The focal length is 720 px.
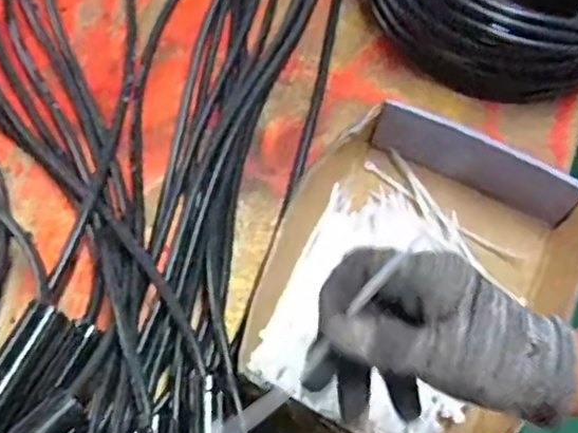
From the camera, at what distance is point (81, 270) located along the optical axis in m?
0.546

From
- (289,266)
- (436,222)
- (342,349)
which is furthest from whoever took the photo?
(436,222)

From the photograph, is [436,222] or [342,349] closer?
[342,349]

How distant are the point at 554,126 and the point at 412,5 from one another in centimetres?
16.0

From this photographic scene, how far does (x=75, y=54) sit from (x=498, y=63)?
35.1cm

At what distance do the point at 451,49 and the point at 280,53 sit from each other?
143 millimetres

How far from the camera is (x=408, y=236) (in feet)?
1.852

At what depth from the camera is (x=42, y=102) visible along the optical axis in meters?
0.597

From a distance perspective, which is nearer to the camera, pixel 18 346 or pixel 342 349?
pixel 342 349

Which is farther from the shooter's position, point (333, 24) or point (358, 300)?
point (333, 24)

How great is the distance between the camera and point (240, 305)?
1.775 feet

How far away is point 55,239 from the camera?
0.556m

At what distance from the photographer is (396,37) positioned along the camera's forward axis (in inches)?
24.83

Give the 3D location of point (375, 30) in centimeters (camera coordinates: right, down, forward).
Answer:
(7.6, -16.4, 64.4)

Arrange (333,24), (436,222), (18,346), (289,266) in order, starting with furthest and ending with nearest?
(333,24), (436,222), (289,266), (18,346)

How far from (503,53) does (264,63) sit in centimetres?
19.5

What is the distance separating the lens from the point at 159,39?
63.1cm

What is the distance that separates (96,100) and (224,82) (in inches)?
4.21

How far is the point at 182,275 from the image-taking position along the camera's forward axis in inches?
20.71

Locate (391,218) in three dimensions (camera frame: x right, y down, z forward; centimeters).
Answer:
(8.0, 0.2, 56.9)

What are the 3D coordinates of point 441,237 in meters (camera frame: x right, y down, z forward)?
(0.119, 0.016, 0.566)

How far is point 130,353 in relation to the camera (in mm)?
463

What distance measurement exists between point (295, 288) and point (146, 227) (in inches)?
4.94
